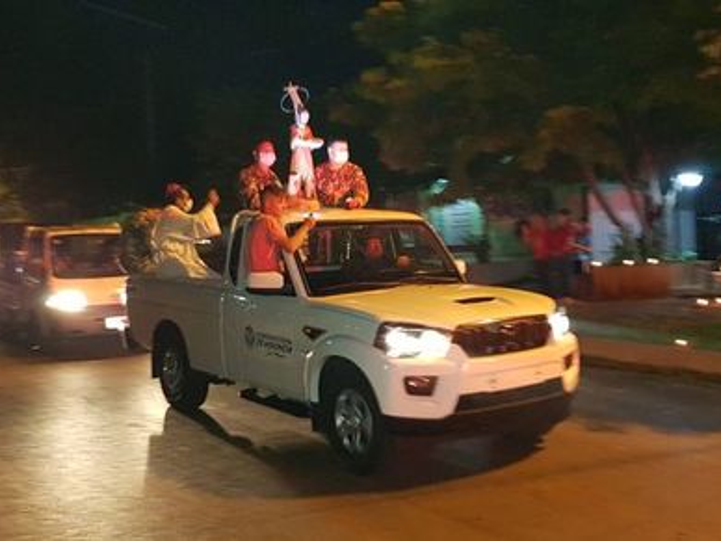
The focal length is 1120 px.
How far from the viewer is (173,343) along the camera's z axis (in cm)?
1032

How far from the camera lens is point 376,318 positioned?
7.33 m

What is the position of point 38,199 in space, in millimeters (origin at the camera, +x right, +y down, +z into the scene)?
(-10509, -2305, 37154)

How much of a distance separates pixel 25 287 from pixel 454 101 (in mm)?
7622

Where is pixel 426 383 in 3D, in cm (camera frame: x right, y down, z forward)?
(42, 72, 715)

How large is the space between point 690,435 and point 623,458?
100 cm

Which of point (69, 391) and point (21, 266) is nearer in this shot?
point (69, 391)

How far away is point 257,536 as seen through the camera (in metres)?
6.30

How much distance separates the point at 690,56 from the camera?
48.8 ft

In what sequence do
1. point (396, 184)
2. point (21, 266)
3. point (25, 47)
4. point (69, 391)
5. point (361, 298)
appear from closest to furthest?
1. point (361, 298)
2. point (69, 391)
3. point (21, 266)
4. point (396, 184)
5. point (25, 47)

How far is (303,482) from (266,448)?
1.15 metres

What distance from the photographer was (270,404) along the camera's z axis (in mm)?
8763

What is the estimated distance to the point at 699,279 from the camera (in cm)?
2085

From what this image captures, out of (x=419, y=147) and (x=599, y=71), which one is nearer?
(x=599, y=71)

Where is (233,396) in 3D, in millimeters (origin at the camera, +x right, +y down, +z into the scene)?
(-1233, 1226, 10967)

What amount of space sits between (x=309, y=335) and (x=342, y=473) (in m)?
0.99

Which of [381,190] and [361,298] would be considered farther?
[381,190]

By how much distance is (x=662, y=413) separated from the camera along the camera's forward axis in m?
9.66

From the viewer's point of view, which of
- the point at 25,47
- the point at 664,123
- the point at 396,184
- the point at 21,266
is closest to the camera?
the point at 21,266

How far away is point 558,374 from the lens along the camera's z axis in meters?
7.72

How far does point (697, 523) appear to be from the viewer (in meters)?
6.26

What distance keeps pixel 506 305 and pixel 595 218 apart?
65.5 feet

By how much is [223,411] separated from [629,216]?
57.2 feet
